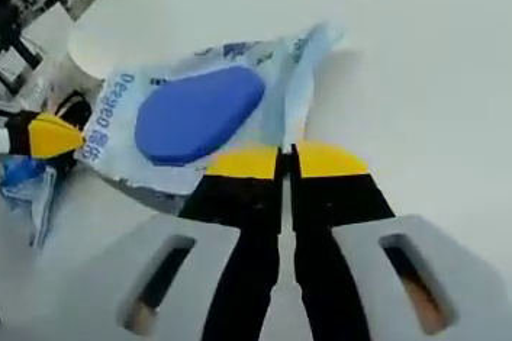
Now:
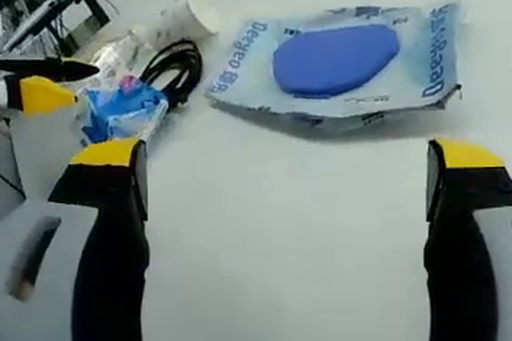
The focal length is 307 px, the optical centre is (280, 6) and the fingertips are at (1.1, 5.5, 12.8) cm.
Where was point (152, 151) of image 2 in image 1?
[48, 221]
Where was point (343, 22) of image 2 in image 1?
[208, 65]
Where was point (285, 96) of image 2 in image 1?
[145, 163]
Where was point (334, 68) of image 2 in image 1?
[190, 127]
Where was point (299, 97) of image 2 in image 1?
[157, 165]
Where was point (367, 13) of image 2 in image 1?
[233, 52]
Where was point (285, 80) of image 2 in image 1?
[142, 145]
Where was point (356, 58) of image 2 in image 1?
[212, 113]
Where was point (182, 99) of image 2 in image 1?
[71, 162]
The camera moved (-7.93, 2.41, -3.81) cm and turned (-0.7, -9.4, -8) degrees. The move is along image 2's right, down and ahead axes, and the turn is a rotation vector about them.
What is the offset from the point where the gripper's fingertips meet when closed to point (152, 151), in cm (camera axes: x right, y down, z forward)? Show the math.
Match in image 1: (48, 221)
Lens distortion: too large to triangulate
Depth ≈ 24.0 cm
Right of the camera ≈ -11.7 cm
Down from the camera ≈ 13.3 cm
From the fingertips = (right, down, depth) − fingertips = (-11.7, 13.3, 24.0) − (1.1, 5.5, 12.8) = (-12.8, 7.8, 11.2) cm
Between the fingers? no
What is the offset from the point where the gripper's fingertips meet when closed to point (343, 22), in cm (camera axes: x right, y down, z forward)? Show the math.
Match in image 1: (208, 65)
Lens distortion: small
Corrected for the turn = (208, 65) rotated by (0.7, 9.4, 8) degrees = (253, 53)
Shift in x = 253 − 343 = -90 px
Pixels from centre = 253 − 280 = -27 px
Depth = (focal length × move right − pixels from centre × move ahead) ÷ shift = (307 × (-7.93) − (-27) × (-3.81)) ÷ (-90) = (-2434.51 − 102.87) ÷ (-90) = -2537.38 ÷ (-90) = 28.2 cm
Right of the camera = (x − centre x) × depth ÷ focal length = (343 − 280) × 28.2 ÷ 307 = 5.8 cm
Down from the camera = (y − centre y) × depth ÷ focal length = (22 − 6) × 28.2 ÷ 307 = 1.5 cm
From the fingertips = (right, down, depth) − fingertips = (5.8, 1.5, 28.2) − (1.1, 5.5, 12.8) = (4.7, -4.0, 15.4) cm
Between the fingers? no
